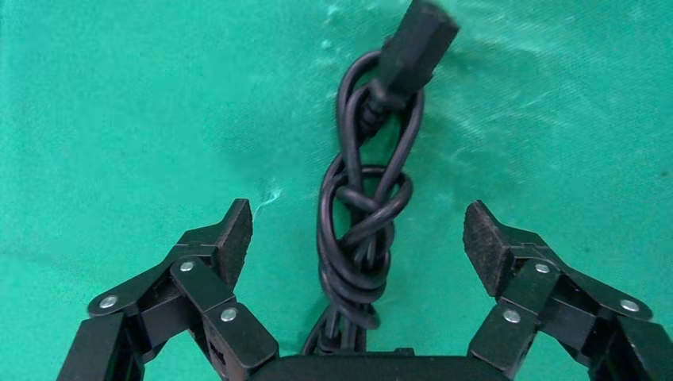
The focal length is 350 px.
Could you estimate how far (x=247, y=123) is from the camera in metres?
0.176

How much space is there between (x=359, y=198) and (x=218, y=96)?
88mm

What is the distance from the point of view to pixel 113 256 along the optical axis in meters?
0.207

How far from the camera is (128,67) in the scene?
0.567 feet

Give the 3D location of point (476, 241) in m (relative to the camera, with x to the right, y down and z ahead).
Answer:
(0.059, 0.020, 0.146)

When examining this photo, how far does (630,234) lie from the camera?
17.6 centimetres

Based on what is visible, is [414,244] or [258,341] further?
[414,244]

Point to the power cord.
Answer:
(366, 230)

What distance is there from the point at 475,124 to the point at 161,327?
6.07 inches

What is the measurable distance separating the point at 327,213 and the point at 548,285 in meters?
0.091

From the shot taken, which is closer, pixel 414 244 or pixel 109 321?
pixel 109 321

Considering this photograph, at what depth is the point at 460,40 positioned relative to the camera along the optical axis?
0.513ft

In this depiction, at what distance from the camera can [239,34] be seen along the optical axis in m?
0.164

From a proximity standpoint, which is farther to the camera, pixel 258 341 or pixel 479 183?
pixel 479 183

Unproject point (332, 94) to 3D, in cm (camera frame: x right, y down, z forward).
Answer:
(-0.2, -4.9, 16.8)

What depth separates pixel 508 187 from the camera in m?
0.174

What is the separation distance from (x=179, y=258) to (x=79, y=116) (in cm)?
12.7

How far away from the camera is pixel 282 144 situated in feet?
0.582
